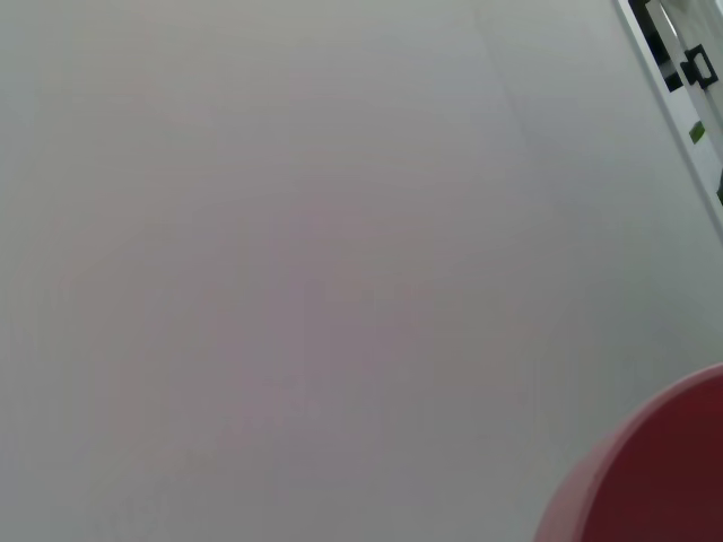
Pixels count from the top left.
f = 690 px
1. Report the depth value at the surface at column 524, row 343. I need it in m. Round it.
0.66
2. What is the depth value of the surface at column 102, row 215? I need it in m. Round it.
0.43
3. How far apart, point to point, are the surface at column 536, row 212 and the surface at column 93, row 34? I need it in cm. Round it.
48
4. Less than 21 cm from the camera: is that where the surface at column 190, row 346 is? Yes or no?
No
